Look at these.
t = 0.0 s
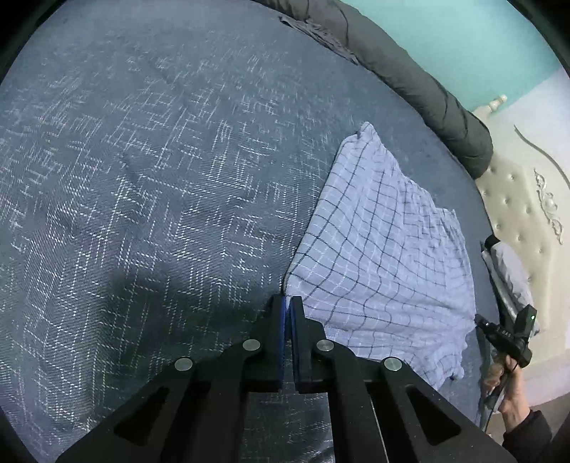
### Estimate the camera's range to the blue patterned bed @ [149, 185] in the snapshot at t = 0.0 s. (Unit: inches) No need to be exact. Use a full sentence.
The camera is 4 inches from the blue patterned bed @ [149, 185] in the snapshot at t = 0.0 s.

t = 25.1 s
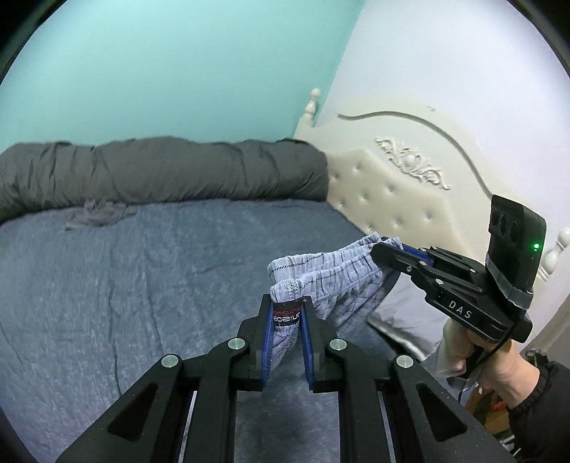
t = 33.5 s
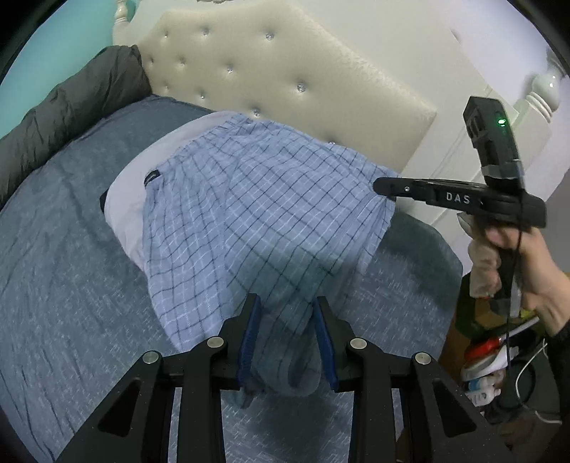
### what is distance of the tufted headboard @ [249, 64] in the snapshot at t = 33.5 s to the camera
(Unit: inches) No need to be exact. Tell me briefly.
Close to 14 inches.

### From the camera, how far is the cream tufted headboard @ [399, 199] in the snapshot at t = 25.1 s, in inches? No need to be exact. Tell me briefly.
The depth is 30 inches.

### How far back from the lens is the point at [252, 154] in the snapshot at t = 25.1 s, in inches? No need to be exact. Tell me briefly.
Roughly 34 inches.

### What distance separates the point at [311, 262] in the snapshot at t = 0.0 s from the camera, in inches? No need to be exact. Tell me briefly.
Approximately 5 inches.

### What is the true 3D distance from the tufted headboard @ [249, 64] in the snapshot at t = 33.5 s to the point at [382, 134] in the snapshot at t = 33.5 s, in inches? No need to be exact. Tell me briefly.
The distance is about 12 inches.

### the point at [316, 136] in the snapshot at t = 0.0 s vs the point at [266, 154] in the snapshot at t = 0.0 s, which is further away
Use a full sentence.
The point at [316, 136] in the snapshot at t = 0.0 s sits farther back.

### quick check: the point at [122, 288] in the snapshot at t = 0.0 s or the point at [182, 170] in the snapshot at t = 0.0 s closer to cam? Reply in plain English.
Should be the point at [122, 288] in the snapshot at t = 0.0 s.

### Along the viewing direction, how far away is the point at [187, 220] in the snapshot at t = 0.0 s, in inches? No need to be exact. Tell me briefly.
About 4 inches from the camera.

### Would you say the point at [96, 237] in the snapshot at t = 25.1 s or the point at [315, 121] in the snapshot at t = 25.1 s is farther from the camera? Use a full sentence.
It's the point at [315, 121] in the snapshot at t = 25.1 s.

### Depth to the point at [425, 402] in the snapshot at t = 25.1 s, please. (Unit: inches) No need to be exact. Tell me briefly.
It's roughly 2 inches from the lens.

